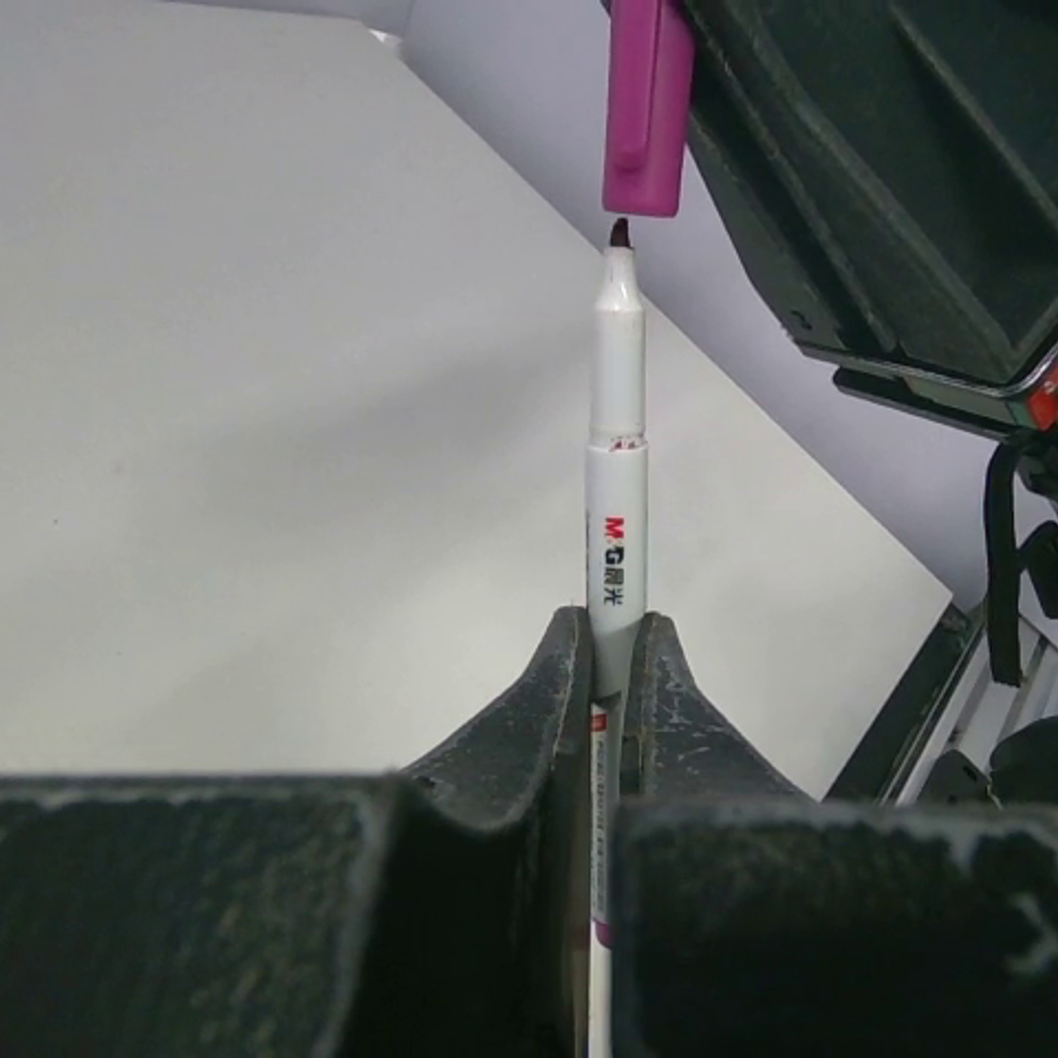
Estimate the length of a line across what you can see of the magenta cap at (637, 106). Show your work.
True size: about 1.0 cm
Endpoints: (609, 105), (686, 109)
Apparent size = sqrt((686 - 609)^2 + (109 - 105)^2) = 77 px
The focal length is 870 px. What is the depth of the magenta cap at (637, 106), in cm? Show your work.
Depth = focal length * true size / apparent size = 870 * 1.0 / 77 = 11.3 cm
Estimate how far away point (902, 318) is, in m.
0.139
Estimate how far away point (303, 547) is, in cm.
39.5
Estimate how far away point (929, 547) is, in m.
0.677
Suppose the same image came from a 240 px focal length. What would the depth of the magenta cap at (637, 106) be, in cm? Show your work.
Depth = focal length * true size / apparent size = 240 * 1.0 / 77 = 3.1 cm
